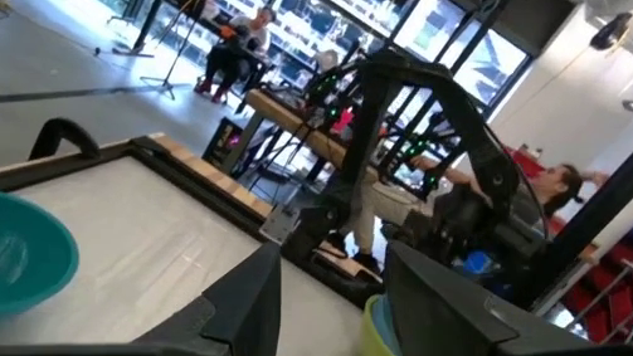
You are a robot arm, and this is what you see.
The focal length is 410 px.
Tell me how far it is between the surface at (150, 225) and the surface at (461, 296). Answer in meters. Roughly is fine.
0.6
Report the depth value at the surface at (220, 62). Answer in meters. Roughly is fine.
3.8
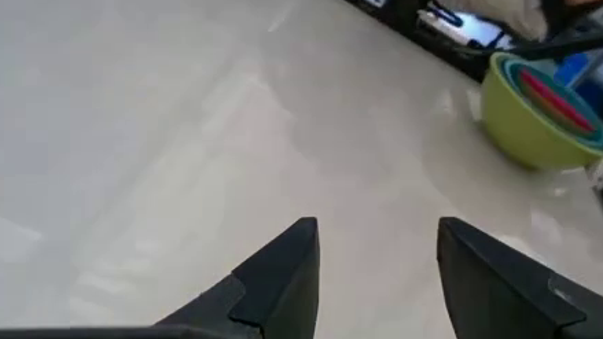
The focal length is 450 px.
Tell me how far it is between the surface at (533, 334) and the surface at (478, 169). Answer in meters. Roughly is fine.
0.5
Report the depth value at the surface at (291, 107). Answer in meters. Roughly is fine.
0.4
